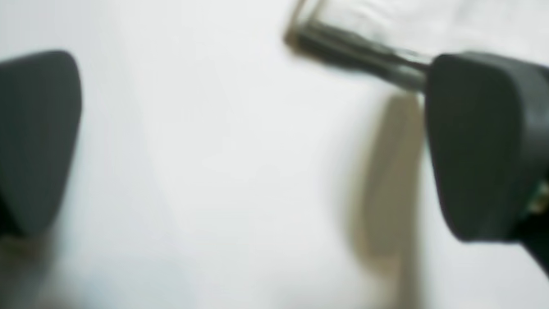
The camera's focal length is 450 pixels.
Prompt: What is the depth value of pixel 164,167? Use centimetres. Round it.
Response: about 14 cm

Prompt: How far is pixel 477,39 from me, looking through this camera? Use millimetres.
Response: about 118 mm

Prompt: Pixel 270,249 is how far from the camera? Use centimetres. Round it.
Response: about 14 cm

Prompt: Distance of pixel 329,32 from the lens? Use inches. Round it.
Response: about 5 in

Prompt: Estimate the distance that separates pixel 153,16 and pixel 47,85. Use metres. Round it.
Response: about 0.06 m

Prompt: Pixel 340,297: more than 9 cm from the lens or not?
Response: yes

